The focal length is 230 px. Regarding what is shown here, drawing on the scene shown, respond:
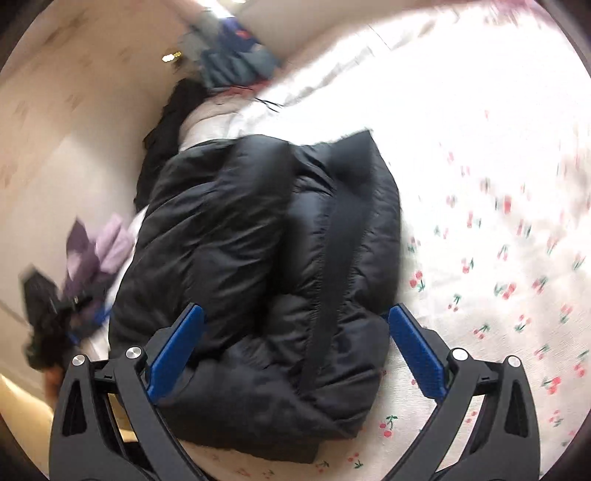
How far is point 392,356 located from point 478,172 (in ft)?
0.773

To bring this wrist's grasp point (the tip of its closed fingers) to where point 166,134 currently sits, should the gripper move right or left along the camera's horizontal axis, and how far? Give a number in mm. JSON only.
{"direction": "left", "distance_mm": 636}

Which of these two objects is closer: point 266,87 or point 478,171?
point 478,171

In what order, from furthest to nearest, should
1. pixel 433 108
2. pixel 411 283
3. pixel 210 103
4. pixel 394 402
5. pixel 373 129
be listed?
1. pixel 210 103
2. pixel 373 129
3. pixel 433 108
4. pixel 411 283
5. pixel 394 402

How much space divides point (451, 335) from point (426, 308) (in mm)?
41

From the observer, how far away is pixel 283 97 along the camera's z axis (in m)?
0.701

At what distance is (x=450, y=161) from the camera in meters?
0.235

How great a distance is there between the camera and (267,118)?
706 millimetres

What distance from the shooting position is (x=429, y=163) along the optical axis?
25.7cm

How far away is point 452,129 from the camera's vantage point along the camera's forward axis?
0.246 m

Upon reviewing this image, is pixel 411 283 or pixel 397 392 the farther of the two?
pixel 411 283

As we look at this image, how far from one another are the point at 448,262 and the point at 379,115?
1.027 ft

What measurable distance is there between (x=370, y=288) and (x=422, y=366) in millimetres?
104

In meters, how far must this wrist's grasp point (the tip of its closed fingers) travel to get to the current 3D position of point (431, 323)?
0.151

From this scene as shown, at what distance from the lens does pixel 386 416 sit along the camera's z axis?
0.161m

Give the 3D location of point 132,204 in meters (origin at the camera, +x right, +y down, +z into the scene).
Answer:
(-0.810, -0.178, 0.911)

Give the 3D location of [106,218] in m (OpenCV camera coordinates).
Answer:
(-0.878, -0.100, 0.781)

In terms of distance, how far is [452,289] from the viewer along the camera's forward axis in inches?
7.19

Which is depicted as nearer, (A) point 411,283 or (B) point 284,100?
(A) point 411,283

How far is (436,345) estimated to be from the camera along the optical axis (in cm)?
6.8

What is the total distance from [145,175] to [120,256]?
614mm

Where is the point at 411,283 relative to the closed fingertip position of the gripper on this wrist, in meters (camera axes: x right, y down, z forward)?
(0.123, 0.009, 0.087)

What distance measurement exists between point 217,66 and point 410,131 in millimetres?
1109

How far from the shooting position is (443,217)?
219 mm

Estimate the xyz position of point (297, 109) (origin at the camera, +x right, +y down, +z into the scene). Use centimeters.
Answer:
(0.8, -38.9, 59.4)

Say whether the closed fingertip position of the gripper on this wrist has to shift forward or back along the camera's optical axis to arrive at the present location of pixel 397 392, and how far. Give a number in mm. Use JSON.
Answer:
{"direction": "forward", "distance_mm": 40}

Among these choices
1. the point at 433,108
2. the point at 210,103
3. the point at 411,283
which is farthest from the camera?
the point at 210,103
